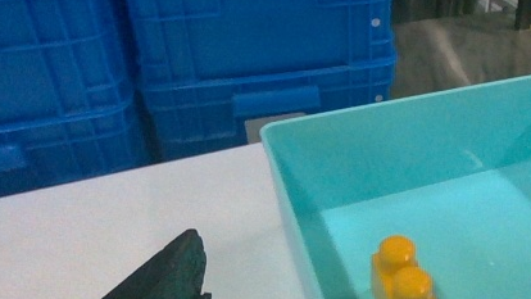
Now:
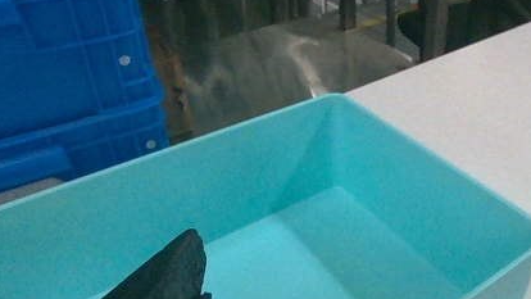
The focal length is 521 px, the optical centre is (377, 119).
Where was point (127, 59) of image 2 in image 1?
[377, 22]
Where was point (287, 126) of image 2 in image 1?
[526, 91]
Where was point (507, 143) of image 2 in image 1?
out of view
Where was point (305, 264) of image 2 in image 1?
[529, 213]
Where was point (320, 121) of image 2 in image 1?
out of view
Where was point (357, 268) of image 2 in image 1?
out of view
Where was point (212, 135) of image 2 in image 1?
[468, 88]
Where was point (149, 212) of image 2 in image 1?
[409, 143]
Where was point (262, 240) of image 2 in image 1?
[488, 187]
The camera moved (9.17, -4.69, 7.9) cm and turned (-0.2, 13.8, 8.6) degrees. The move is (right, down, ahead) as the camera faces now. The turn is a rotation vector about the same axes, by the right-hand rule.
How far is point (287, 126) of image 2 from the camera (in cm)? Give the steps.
Match in image 1: (526, 91)
Lens distortion: small
With the camera's turn undone = (526, 91) rotated by (0.2, -13.8, -8.6) degrees = (391, 78)
Shift in x = 391 - 287 = 104 px
Pixels from centre = 391 - 377 = 14 px
Depth = (focal length * move right - pixels from centre * move ahead) / shift = (521 * 9.17 - 14 * 7.9) / 104 = (4777.57 - 110.6) / 104 = 4666.97 / 104 = 44.9 cm
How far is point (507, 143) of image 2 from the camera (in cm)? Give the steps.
Match in image 1: out of view, so can't triangulate
Depth by eye ~ 59.9 cm
